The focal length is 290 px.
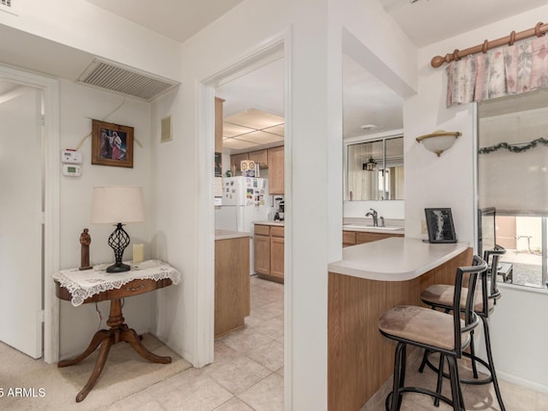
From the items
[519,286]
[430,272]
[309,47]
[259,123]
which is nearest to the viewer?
[309,47]

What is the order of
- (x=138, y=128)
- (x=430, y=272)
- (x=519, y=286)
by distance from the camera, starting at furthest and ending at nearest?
(x=138, y=128), (x=430, y=272), (x=519, y=286)

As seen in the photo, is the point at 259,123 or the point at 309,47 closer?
the point at 309,47

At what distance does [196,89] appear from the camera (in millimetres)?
2212

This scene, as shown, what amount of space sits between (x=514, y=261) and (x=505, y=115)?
105 cm

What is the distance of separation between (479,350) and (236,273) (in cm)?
205

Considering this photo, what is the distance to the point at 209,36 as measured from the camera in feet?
6.95

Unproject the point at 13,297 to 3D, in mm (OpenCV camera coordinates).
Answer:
(-2121, 756, 2482)

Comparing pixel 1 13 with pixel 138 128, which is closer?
pixel 1 13

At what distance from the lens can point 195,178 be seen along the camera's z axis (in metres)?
2.21

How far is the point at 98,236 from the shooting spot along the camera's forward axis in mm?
2505

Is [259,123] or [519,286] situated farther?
[259,123]

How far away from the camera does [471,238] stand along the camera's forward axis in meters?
2.10

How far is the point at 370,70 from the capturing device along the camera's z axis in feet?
6.48

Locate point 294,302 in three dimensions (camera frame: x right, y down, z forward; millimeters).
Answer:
(110, 516, 1553)

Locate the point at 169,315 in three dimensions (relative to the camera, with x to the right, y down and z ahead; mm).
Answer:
(-878, 932, 2523)

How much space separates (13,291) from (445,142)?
11.9ft

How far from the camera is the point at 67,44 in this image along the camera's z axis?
1.81 m

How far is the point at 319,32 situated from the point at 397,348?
5.29 feet

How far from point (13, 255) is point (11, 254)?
37 mm

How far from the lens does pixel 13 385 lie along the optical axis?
2001mm

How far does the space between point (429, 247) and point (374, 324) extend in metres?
0.61

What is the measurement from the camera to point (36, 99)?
229 centimetres
